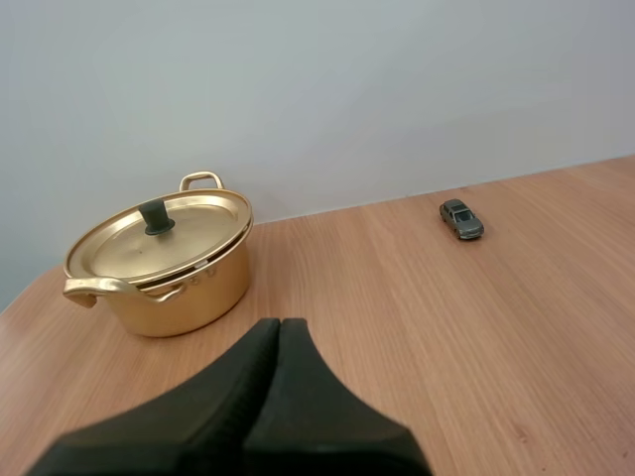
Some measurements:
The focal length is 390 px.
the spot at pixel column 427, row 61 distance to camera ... 0.424 m.
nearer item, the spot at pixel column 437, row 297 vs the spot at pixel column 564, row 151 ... The spot at pixel column 437, row 297.
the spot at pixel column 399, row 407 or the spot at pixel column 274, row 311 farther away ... The spot at pixel column 274, row 311.
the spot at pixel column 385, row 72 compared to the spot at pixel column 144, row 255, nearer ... The spot at pixel column 144, row 255.
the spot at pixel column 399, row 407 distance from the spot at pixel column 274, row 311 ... 0.146 m.
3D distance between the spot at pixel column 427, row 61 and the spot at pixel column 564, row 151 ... 0.221 m.
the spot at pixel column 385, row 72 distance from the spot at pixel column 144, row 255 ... 0.312 m.
